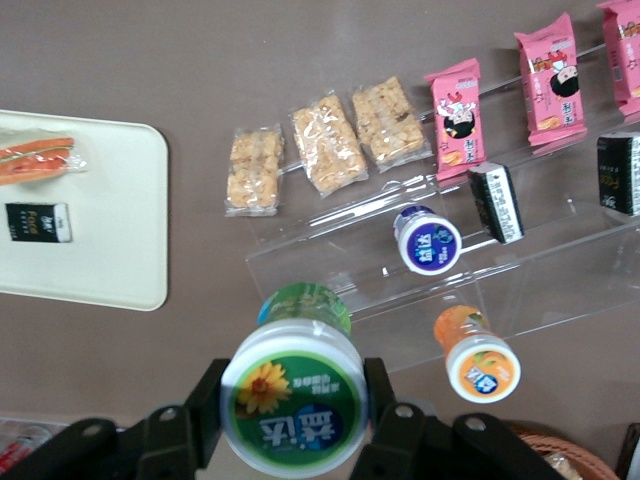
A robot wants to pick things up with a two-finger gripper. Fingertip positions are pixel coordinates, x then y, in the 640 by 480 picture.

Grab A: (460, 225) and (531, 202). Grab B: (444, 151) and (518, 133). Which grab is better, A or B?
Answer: A

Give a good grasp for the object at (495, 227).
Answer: [[467, 209], [517, 193]]

